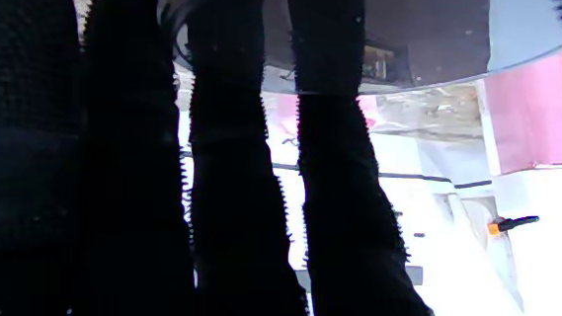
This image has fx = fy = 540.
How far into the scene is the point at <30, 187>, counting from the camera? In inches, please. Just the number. 3.2
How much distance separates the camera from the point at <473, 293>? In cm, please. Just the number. 110.6
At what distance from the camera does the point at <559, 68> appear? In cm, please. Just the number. 38.4
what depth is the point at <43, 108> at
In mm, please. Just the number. 80
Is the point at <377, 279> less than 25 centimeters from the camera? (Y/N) Y
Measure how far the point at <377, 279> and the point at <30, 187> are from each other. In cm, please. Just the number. 7.0
